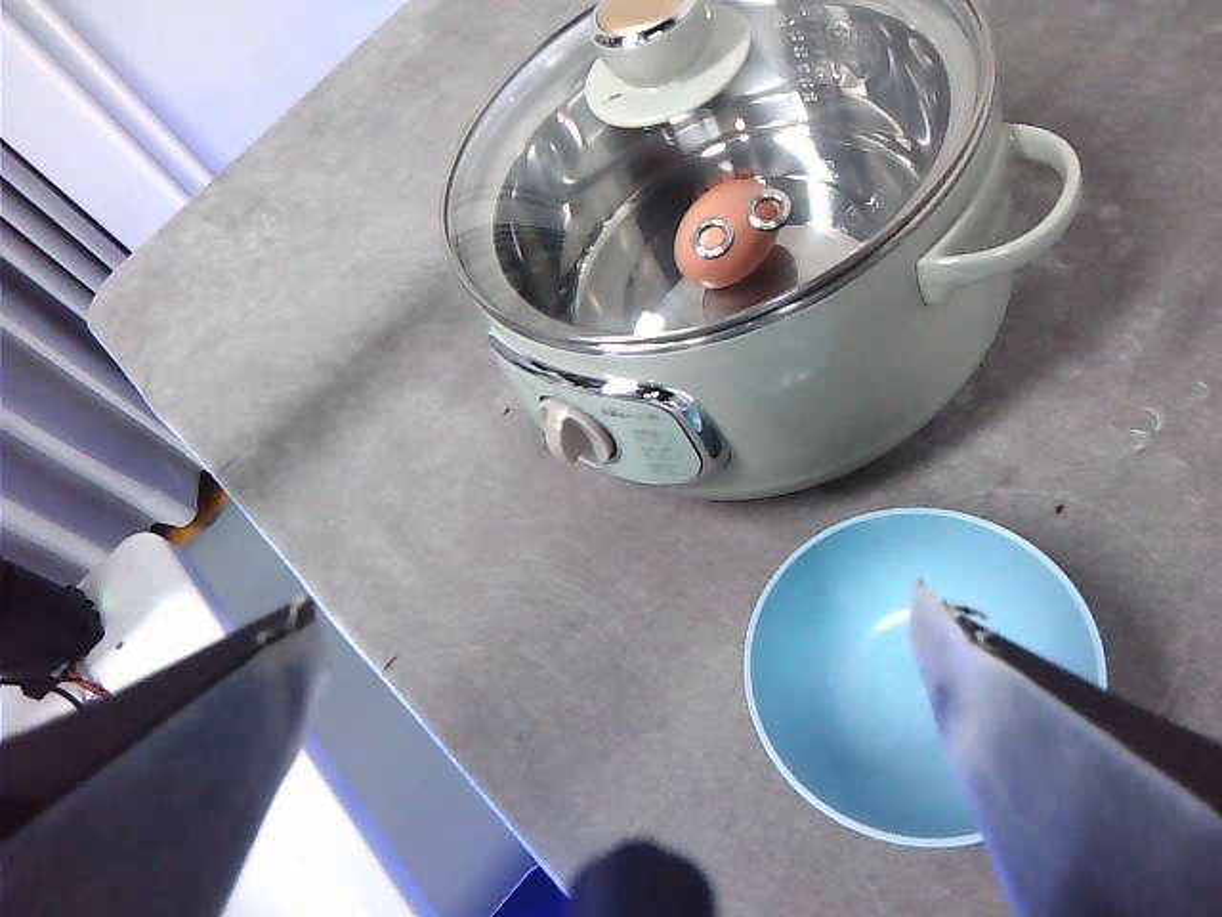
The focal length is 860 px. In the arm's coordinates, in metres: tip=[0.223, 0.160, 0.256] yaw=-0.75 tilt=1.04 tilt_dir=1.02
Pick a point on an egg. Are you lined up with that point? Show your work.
Egg: pixel (726, 234)
Going straight down, the gripper lands at: (827, 903)
Gap right in the image ~ 0.008 m (measured in the arm's xy plane; from this camera angle, the point appears left of the landing spot)
Gap up in the image ~ 0.212 m
Image right, in the arm's axes = (cos(yaw), sin(yaw)) = (cos(-0.75), sin(-0.75)) = (0.732, -0.682)
Image up, in the arm's axes = (-sin(yaw), cos(yaw)) = (0.682, 0.732)
Move = gap right * image right + gap up * image up = 0.008 * (0.732, -0.682) + 0.212 * (0.682, 0.732) = (0.150, 0.150) m
Target = tip + move = (0.223, 0.160) + (0.150, 0.150) = (0.373, 0.310) m
Length of the move = sqrt(0.150**2 + 0.150**2) = 0.212 m
Lined up (within 0.02 m)? 0.212 >= 0.02, so no
